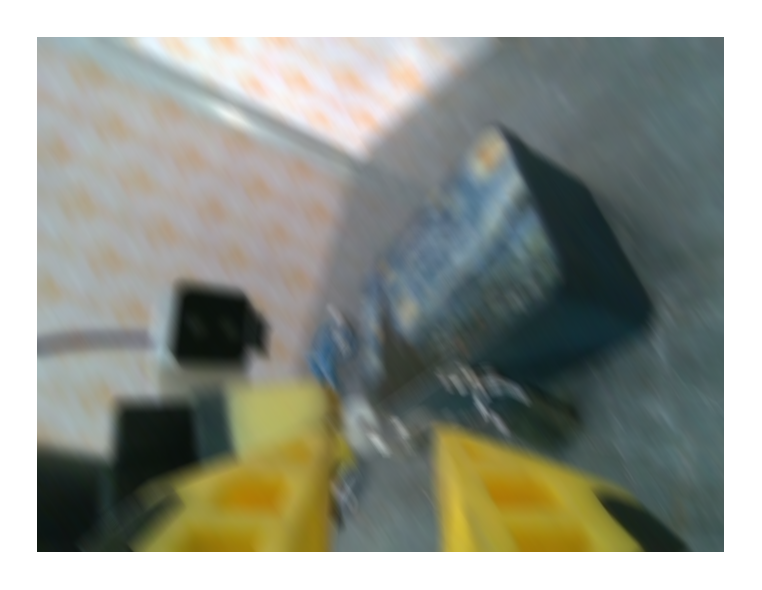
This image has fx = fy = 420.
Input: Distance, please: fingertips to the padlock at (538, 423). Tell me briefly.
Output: Distance is 6.4 inches.
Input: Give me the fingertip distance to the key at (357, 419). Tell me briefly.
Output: Close to 1.9 inches.
